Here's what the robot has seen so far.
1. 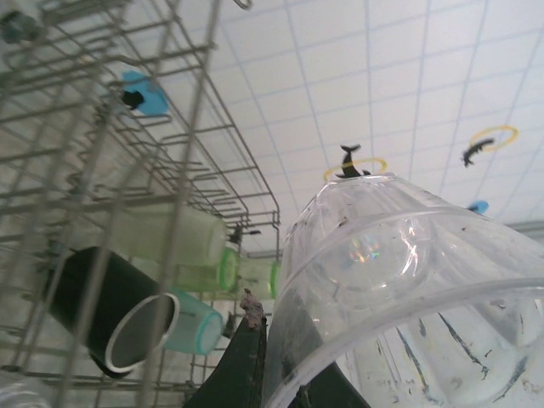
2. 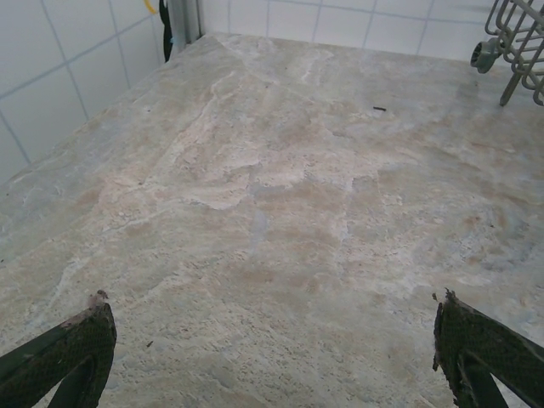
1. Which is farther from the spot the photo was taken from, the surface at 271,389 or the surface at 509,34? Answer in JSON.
{"answer": "surface at 509,34"}
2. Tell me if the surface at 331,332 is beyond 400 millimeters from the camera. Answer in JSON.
{"answer": false}
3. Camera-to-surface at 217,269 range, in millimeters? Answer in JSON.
{"answer_mm": 178}
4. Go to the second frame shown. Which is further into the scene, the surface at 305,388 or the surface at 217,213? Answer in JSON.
{"answer": "surface at 217,213"}
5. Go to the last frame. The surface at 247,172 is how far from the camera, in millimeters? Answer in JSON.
{"answer_mm": 240}
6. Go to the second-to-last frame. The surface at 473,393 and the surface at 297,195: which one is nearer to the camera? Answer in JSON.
{"answer": "surface at 473,393"}
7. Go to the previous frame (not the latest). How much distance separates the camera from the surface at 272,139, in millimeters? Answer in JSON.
{"answer_mm": 605}
